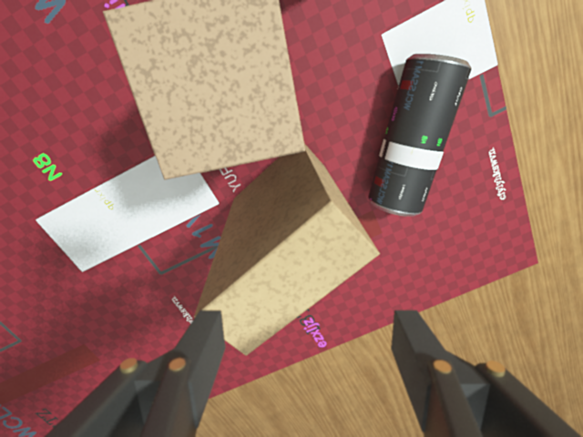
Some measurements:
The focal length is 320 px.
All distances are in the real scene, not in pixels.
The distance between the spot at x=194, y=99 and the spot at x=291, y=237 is 72 millimeters.
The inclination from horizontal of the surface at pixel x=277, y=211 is 90 degrees.
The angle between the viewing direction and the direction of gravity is 23 degrees.
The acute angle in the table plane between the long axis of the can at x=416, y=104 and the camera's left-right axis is 80 degrees.
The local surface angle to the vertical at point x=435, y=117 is 90 degrees.
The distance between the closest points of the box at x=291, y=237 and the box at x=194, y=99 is 23 millimeters.
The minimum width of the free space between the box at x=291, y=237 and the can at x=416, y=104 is 46 millimeters.
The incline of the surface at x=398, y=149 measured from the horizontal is 48 degrees.
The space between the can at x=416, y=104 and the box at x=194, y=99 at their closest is 89 millimeters.
